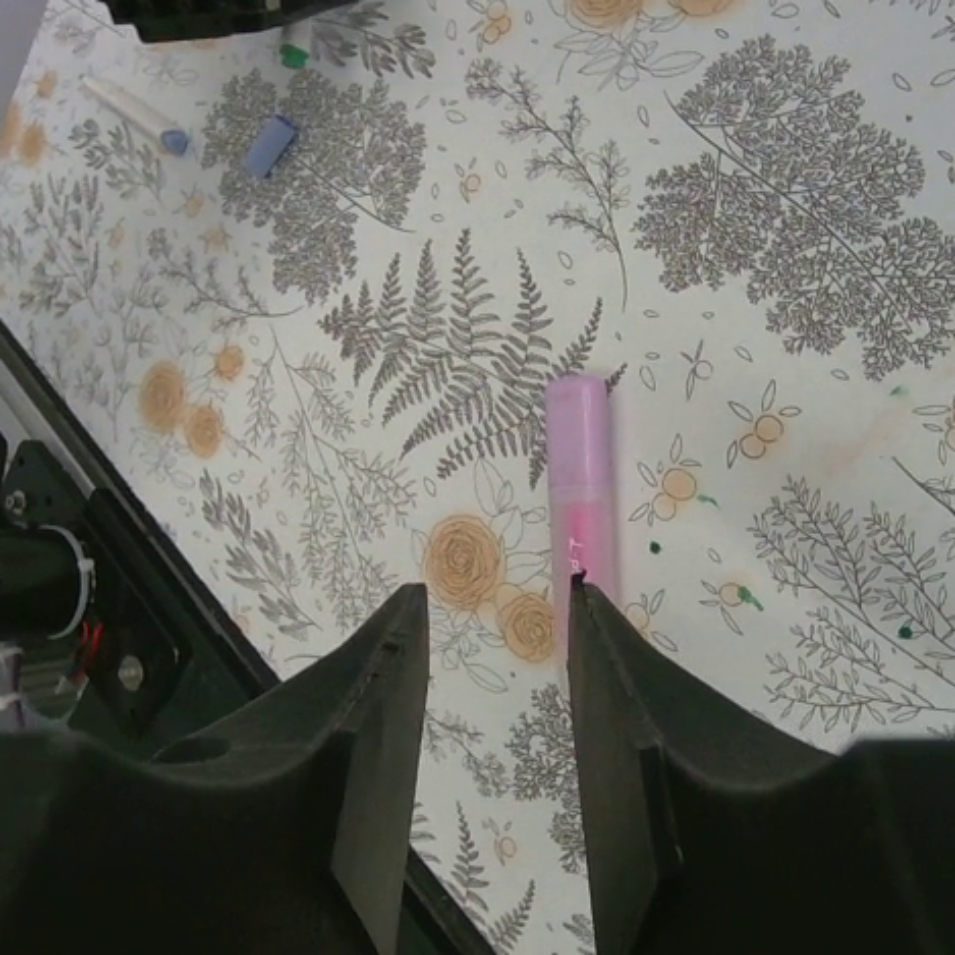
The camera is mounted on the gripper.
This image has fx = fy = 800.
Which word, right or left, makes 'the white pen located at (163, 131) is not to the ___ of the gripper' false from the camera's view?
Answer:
left
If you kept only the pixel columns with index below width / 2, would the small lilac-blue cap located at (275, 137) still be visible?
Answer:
yes
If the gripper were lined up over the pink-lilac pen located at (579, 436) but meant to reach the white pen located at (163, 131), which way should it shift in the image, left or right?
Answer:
left
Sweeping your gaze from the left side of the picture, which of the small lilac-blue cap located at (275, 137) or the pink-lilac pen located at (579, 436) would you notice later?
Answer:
the pink-lilac pen
